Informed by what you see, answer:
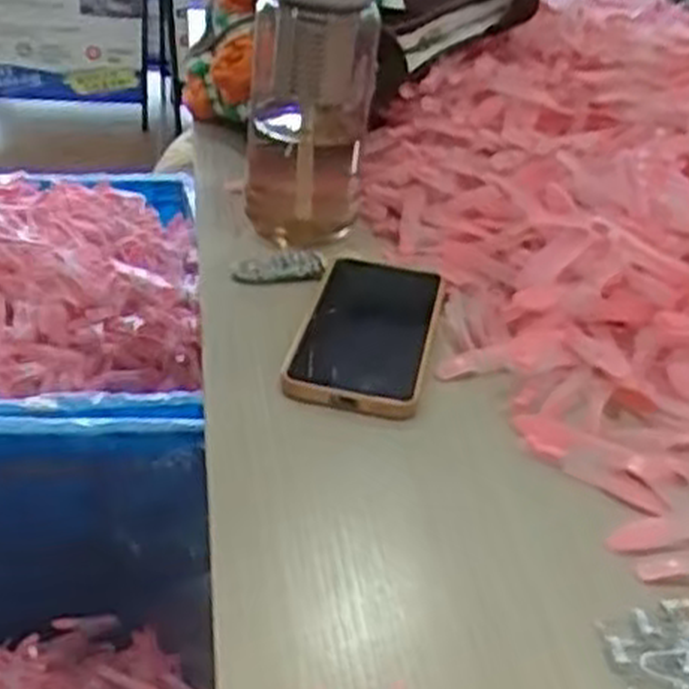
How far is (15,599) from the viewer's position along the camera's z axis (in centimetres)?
103.6

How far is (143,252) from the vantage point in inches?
55.20

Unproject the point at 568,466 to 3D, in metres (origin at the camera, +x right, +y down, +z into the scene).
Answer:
(0.114, 0.063, 0.500)

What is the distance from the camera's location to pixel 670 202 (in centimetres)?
63.2

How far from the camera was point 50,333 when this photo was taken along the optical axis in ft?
3.82

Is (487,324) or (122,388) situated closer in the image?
(487,324)

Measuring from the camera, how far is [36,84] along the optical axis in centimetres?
266.2

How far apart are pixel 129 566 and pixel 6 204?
59.8cm

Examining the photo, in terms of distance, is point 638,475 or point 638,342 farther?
point 638,342

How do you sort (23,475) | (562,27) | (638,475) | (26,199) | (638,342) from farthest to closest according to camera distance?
(26,199)
(23,475)
(562,27)
(638,342)
(638,475)

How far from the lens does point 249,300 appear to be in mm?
614

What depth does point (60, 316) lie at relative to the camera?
118.0 cm

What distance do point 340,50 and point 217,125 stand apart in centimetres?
24.5

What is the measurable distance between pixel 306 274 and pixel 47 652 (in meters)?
0.67

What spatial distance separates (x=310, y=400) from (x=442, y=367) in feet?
0.28

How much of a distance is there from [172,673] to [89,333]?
419mm

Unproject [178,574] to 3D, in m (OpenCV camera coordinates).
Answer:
(-0.175, 0.243, 1.010)

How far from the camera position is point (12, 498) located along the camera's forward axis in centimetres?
101.0

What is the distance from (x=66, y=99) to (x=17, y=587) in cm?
195.1

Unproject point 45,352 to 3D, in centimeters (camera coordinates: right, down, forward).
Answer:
(-35.2, 1.0, 113.4)

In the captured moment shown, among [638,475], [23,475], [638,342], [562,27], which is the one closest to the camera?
[638,475]

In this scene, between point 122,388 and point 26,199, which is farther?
point 26,199

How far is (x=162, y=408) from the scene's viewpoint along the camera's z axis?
1.06m
